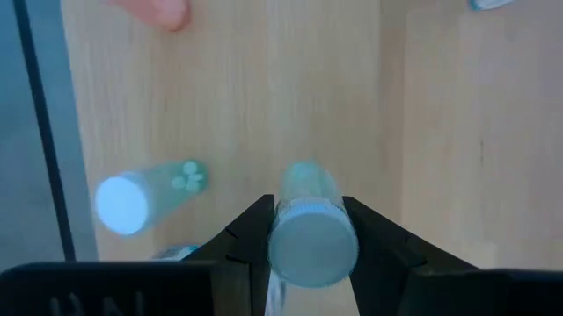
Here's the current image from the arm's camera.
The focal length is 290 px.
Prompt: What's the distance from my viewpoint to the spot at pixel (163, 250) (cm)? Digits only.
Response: 19.4

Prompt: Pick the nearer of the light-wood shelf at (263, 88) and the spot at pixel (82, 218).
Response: light-wood shelf at (263, 88)

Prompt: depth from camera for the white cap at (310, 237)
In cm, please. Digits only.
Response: 7.8

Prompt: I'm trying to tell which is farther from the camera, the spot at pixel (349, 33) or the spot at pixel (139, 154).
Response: spot at pixel (139, 154)

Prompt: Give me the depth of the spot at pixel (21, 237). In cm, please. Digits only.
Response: 156.3

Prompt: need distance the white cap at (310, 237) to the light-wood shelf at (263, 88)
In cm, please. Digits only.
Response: 10.8

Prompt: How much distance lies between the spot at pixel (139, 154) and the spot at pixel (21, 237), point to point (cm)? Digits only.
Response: 198.7

